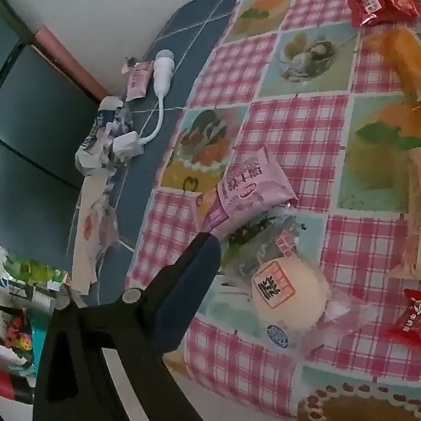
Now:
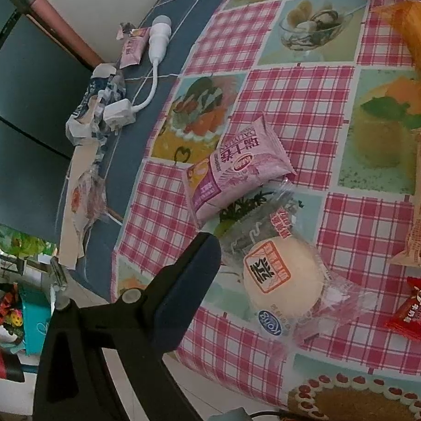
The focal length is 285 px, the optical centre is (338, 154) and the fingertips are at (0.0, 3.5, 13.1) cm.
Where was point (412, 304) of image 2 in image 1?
[410, 314]
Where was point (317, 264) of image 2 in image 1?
[321, 281]
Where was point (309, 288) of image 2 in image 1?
[313, 302]
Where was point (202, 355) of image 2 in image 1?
[215, 372]
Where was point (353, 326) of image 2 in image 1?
[356, 337]
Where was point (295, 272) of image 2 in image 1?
[299, 288]
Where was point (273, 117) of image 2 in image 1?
[274, 146]
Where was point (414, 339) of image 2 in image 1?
[414, 347]
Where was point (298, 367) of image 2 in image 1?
[306, 379]
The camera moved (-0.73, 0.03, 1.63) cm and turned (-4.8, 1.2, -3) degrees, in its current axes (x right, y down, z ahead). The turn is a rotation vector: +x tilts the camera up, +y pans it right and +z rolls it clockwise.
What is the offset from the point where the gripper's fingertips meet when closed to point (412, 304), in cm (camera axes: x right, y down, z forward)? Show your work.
Match in image 1: (410, 314)
Lens distortion: large, but it has little effect on this depth
With the camera's turn undone = (410, 314) rotated by (4.8, -1.2, 3) degrees = (393, 286)
Disparity in x = 393 − 412 = -19 px
Pixels from centre = 393 − 338 = 55 px
Depth = (focal length × move right − pixels from centre × move ahead) ÷ disparity = (285 × (-0.73) − 55 × 1.63) ÷ (-19) = (-208.05 − 89.65) ÷ (-19) = -297.7 ÷ (-19) = 15.7 cm
Right of the camera ≈ 4.6 cm
Down from the camera ≈ 9.4 cm
Offset = (right, down, depth) − fingertips = (4.6, 9.4, 15.7) − (0.0, 3.5, 13.1) = (4.6, 5.9, 2.6) cm
If I closed now, would that point be between the fingertips? no
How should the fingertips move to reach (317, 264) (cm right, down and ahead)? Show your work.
Match in image 1: (321, 281)
Lens distortion: too large to triangulate
Depth ≈ 17.5 cm
Right of the camera ≈ -1.4 cm
Down from the camera ≈ 7.2 cm
Offset = (right, down, depth) − fingertips = (-1.4, 7.2, 17.5) − (0.0, 3.5, 13.1) = (-1.4, 3.7, 4.4) cm
If I closed now, would that point be between the fingertips? no
